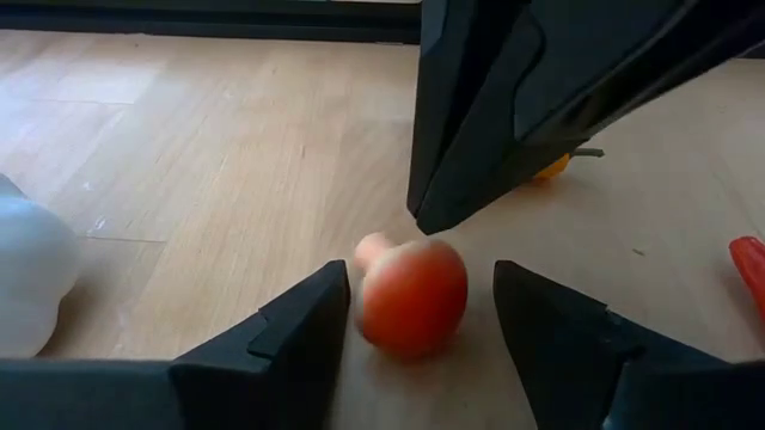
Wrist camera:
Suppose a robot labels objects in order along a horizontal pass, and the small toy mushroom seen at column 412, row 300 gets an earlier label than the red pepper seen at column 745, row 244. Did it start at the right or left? Left.
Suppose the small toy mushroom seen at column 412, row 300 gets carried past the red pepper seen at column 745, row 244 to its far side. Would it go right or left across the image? Right.
